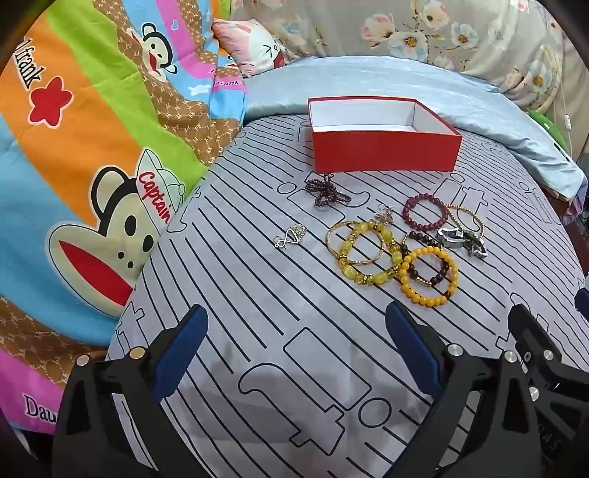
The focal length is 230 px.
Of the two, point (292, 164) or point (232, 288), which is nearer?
point (232, 288)

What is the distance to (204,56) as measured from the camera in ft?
1.809

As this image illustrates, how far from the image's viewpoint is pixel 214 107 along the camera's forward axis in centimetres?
47.4

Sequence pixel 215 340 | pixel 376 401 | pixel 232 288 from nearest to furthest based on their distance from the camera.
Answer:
pixel 376 401, pixel 215 340, pixel 232 288

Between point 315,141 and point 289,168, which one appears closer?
point 315,141

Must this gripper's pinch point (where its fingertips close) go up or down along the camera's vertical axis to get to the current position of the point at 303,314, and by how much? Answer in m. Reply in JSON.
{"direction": "down", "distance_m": 0.031}

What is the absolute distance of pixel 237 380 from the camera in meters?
0.156

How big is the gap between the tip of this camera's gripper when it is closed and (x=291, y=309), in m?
0.071

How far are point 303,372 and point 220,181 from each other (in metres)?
0.290

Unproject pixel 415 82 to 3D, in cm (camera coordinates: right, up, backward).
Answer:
(42.8, 55.4, -57.7)

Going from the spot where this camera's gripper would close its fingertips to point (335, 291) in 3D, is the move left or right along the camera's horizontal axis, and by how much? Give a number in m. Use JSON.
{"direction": "right", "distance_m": 0.038}

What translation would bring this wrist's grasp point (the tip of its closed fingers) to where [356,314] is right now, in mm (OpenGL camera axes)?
(54, -31, -53)

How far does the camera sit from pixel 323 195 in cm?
27.9

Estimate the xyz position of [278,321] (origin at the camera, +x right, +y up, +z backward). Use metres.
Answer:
(-0.014, -0.073, -0.189)

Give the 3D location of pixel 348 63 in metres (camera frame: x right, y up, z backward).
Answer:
(0.255, 0.827, -0.809)

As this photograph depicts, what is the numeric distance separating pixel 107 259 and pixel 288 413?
250 millimetres

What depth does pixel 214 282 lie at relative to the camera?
0.725 ft

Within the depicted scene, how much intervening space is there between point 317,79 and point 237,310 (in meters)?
0.720

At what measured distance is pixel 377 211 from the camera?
255 millimetres

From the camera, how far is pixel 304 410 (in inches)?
5.35

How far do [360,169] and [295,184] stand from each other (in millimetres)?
97

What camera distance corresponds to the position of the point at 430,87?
0.548 metres

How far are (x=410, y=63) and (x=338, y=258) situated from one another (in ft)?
3.952

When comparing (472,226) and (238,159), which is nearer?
(472,226)

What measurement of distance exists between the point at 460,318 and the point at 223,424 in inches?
8.94

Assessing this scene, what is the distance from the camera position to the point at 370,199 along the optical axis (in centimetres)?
26.8

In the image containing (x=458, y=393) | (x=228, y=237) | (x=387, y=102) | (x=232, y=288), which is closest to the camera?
(x=458, y=393)
